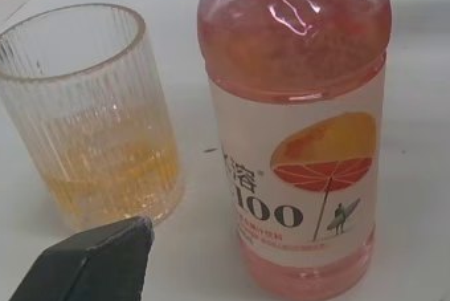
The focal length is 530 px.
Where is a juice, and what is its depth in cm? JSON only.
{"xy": [295, 28], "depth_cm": 15.4}
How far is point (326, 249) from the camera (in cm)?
20.8
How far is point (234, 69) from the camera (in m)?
0.160
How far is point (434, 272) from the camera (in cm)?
23.4
